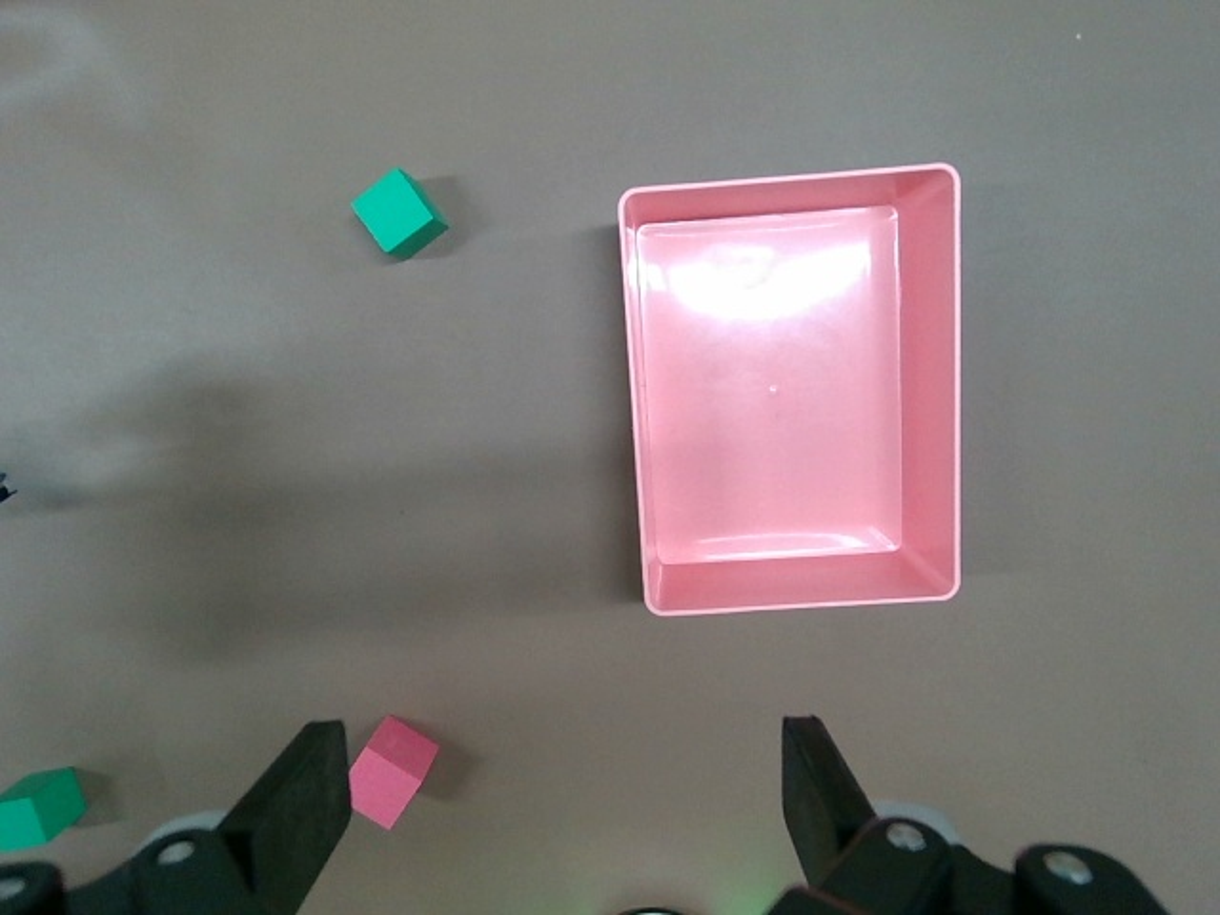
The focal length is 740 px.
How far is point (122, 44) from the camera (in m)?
0.620
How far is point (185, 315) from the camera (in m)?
0.656
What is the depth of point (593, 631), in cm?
68.7
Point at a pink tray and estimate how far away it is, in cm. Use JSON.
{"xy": [793, 300], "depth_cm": 62.7}
